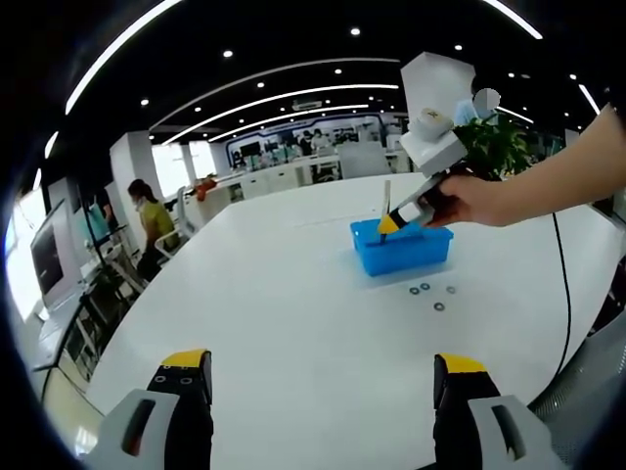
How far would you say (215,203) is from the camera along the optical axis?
289.4 centimetres

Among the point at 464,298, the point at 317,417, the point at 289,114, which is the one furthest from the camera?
the point at 289,114

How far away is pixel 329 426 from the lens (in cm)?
14.6

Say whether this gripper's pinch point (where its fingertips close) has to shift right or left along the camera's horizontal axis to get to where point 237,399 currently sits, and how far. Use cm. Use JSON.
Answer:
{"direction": "left", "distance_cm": 10.1}

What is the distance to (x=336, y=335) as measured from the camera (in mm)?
246

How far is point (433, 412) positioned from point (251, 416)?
7.22 inches

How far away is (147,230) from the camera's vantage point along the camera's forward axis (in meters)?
1.283

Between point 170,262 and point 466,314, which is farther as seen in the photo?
point 170,262

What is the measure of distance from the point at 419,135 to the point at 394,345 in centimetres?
24.5

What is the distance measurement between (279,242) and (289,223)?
125 mm

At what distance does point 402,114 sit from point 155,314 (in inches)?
254.06

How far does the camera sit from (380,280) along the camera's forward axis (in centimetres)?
32.4

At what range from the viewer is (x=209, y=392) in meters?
0.072

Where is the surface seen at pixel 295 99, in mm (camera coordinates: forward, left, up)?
(4298, 734, 4097)

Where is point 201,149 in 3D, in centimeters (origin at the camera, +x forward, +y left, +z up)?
(499.7, 378.6, 326.9)

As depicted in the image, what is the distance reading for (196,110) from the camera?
9.343 feet

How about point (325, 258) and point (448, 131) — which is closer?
point (448, 131)

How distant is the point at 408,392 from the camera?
16.1cm

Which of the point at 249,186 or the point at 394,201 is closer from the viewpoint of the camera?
the point at 394,201

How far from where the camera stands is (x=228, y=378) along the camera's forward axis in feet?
0.662

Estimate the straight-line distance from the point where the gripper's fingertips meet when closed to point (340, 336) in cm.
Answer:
13.7

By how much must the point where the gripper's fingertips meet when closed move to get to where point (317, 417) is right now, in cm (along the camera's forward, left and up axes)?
(4.0, 1.0, -10.1)

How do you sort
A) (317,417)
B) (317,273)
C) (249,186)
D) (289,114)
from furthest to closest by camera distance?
(289,114), (249,186), (317,273), (317,417)

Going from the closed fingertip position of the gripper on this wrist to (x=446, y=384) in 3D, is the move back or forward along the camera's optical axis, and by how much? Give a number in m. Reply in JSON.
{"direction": "back", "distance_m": 0.050}

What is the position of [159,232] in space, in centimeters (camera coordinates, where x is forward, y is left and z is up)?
(139.6, 144.7, 19.3)

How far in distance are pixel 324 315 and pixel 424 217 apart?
0.623 ft

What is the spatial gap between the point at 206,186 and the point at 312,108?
385.8 centimetres
